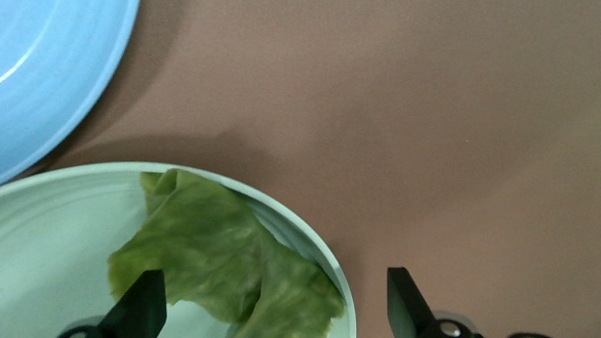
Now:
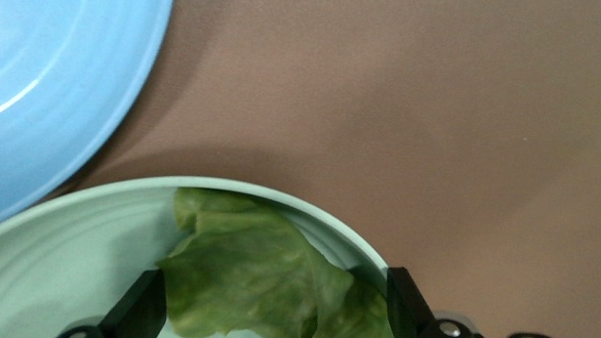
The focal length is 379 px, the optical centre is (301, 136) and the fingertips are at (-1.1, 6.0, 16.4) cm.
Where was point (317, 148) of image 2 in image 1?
[283, 141]
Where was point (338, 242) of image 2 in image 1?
[286, 226]
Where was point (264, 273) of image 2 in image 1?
[218, 249]
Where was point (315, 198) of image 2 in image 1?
[272, 188]
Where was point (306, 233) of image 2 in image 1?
[259, 217]
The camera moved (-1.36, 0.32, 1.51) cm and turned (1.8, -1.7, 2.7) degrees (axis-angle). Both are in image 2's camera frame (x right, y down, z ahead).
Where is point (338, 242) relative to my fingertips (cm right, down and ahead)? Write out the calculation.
Match in image 1: (286, 226)
Lens distortion: small
Corrected for the turn = (286, 226) rotated by (-1.8, 1.7, -2.7) degrees = (302, 239)
Disparity in x = 302 − 338 = -36 px
Pixels from centre = 302 − 301 = 1 px
Depth = (focal length × move right − pixels from centre × move ahead) ÷ disparity = (379 × (-1.36) − 1 × 1.51) ÷ (-36) = (-515.44 − 1.51) ÷ (-36) = -516.95 ÷ (-36) = 14.4 cm
Right of the camera = (x − centre x) × depth ÷ focal length = (338 − 301) × 14.4 ÷ 379 = 1.4 cm
Down from the camera = (y − centre y) × depth ÷ focal length = (242 − 136) × 14.4 ÷ 379 = 4.0 cm
Offset = (right, down, depth) − fingertips = (1.4, 4.0, 14.4) − (-1.1, 6.0, 16.4) = (2.5, -2.0, -2.0) cm
Between the fingers? no
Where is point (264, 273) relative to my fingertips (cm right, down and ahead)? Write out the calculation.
Match in image 1: (218, 249)
Lens distortion: small
Corrected for the turn = (218, 249) rotated by (-1.8, 1.7, -2.7) degrees = (235, 265)
Disparity in x = 235 − 264 = -29 px
Pixels from centre = 235 − 301 = -66 px
Depth = (focal length × move right − pixels from centre × move ahead) ÷ disparity = (379 × (-1.36) − (-66) × 1.51) ÷ (-29) = (-515.44 − (-99.66)) ÷ (-29) = -415.78 ÷ (-29) = 14.3 cm
Right of the camera = (x − centre x) × depth ÷ focal length = (264 − 301) × 14.3 ÷ 379 = -1.4 cm
Down from the camera = (y − centre y) × depth ÷ focal length = (273 − 136) × 14.3 ÷ 379 = 5.2 cm
Offset = (right, down, depth) − fingertips = (-1.4, 5.2, 14.3) − (-1.1, 6.0, 16.4) = (-0.3, -0.8, -2.1) cm
Between the fingers? maybe
